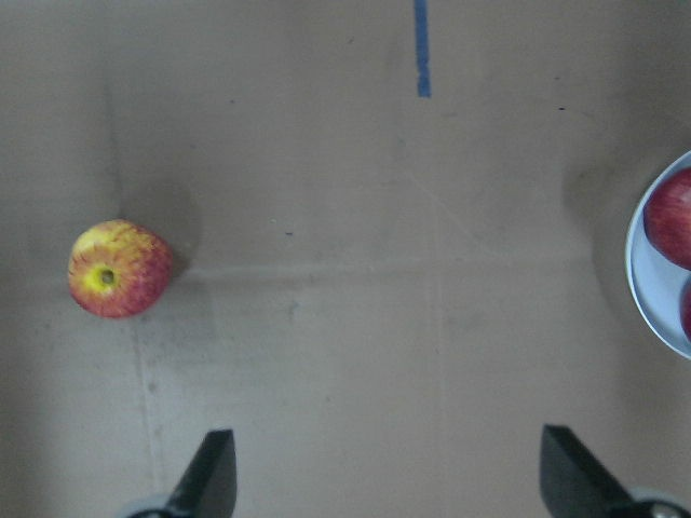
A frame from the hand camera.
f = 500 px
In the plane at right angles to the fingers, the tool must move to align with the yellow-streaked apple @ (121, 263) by 17.1cm left and 3.6cm up.
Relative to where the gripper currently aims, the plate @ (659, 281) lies 23.8cm right and 1.6cm up.
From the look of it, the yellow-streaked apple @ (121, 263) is 34.8cm from the camera.
